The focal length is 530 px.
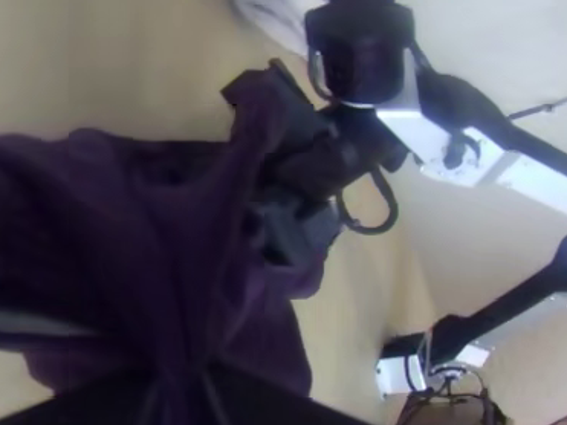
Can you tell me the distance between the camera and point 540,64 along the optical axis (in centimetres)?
136.3

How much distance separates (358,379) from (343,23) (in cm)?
45.5

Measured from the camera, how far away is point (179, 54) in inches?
19.42

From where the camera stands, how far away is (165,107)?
0.455m

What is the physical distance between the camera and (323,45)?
322 mm

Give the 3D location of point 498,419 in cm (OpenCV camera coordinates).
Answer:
(52.3, 46.6, 109.4)

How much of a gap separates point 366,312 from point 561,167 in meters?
0.374

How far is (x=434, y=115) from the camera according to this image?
34.0cm

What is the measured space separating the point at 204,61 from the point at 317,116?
22.7cm

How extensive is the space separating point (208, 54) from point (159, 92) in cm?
10.8

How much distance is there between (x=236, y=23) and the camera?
1.991ft

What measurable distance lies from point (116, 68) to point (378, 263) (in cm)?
49.2

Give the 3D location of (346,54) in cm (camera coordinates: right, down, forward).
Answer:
(4.2, -10.0, 32.5)

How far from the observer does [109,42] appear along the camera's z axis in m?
0.414

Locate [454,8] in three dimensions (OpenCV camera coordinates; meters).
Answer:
(0.480, -0.541, 1.298)

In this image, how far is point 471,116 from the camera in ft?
1.126

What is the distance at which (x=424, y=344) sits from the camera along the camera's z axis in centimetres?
68.4

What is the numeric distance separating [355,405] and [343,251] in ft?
0.642
